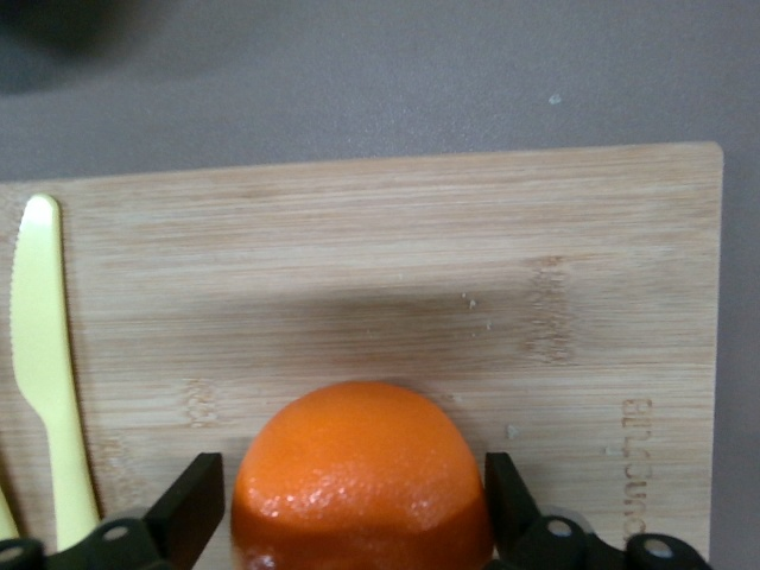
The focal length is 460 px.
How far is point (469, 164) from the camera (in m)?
0.150
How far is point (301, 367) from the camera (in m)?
0.161
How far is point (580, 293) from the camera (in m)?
0.152
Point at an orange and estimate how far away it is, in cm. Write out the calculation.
Pixel: (360, 477)
Edges: (238, 475), (479, 475)
Size in the image = 479 - 238 = 241 px
Actual size ≈ 6.8 cm
Distance from the camera = focal length * actual size / size in the image = 460 * 6.8 / 241 = 13.0 cm
